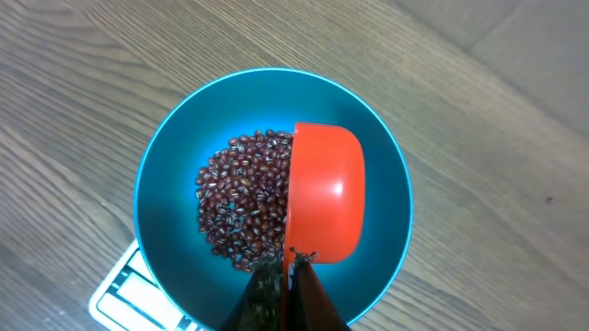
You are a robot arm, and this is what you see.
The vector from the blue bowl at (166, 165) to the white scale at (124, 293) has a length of 0.11 m.
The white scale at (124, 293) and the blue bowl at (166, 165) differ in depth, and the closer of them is the blue bowl.
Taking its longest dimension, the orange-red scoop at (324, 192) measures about 0.06 m.
